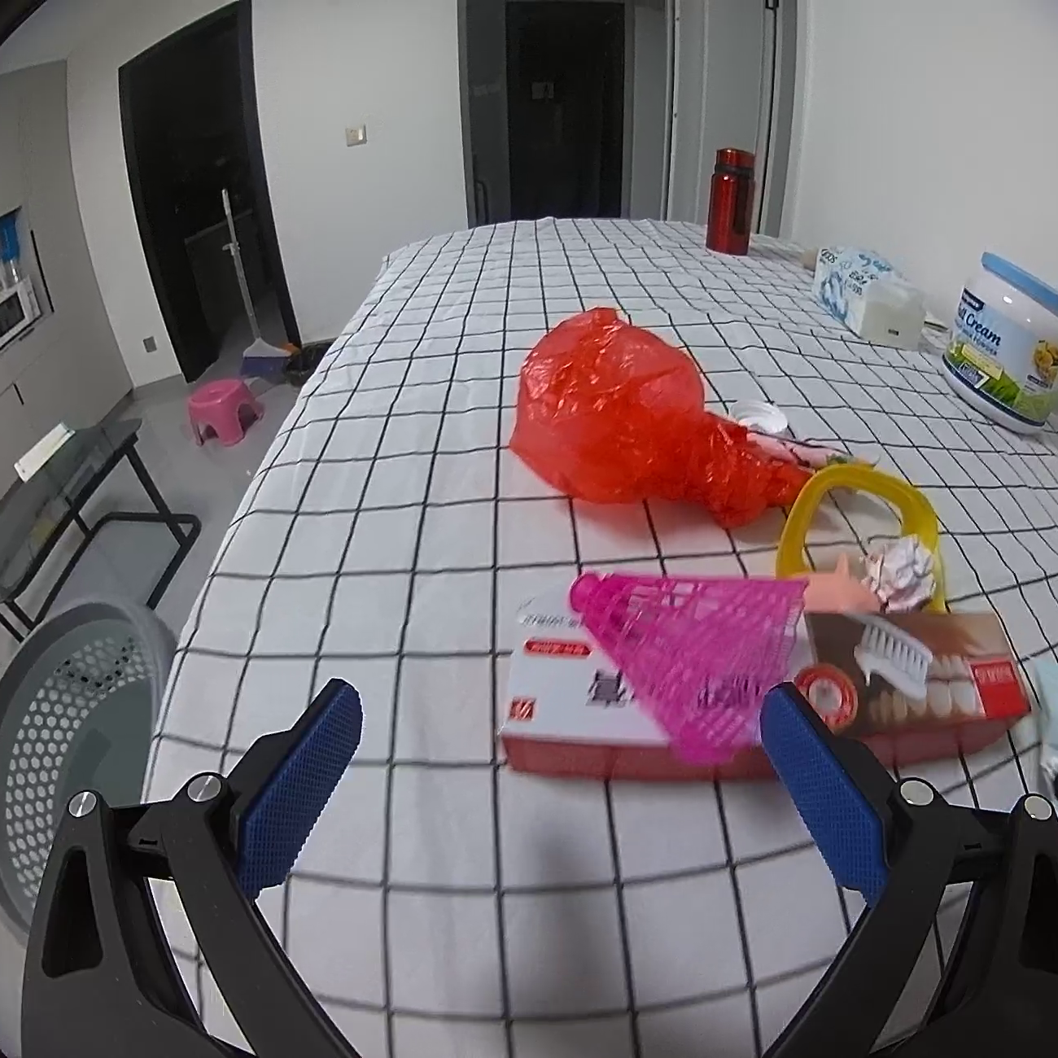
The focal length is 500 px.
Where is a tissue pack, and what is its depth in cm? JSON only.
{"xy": [863, 286], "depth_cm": 41.7}
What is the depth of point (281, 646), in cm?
19.7
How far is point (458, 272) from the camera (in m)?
0.58
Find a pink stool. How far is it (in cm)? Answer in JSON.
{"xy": [223, 412], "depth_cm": 157.2}
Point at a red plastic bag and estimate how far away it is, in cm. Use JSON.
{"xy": [618, 415], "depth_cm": 20.6}
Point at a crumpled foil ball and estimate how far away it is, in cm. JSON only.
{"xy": [899, 570], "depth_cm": 17.2}
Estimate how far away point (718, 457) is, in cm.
21.9
